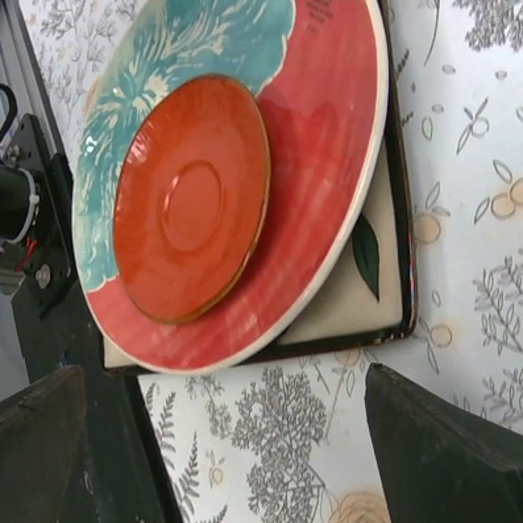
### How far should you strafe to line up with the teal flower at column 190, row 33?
Close to 21 mm to the left.

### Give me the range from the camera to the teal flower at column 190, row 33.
I'd estimate 282 mm.

